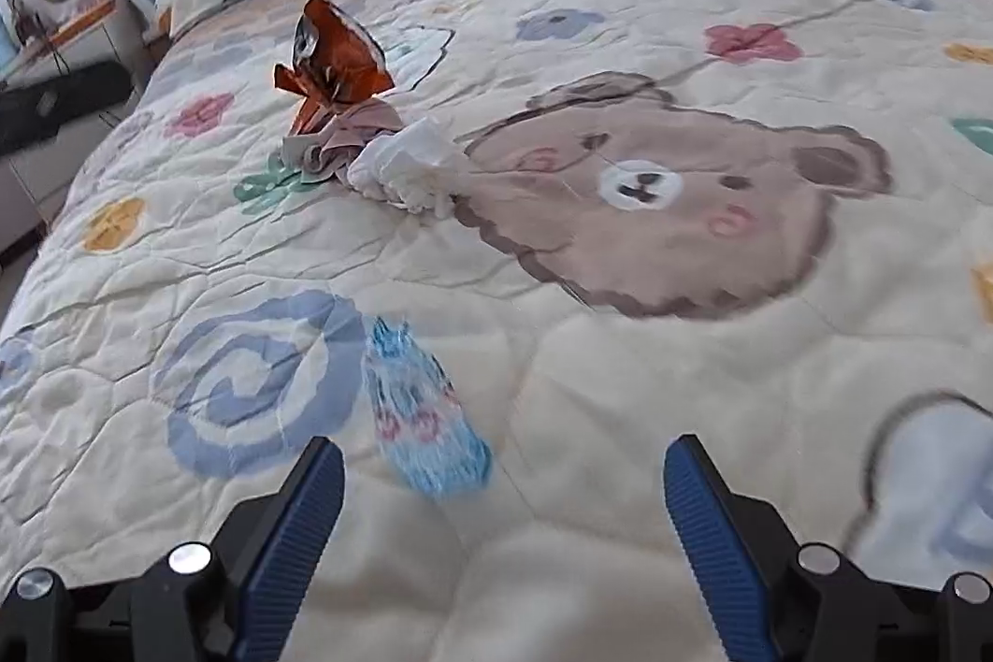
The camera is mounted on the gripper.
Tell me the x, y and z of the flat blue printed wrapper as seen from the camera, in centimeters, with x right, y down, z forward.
(-2.8, 4.2, 19.3)

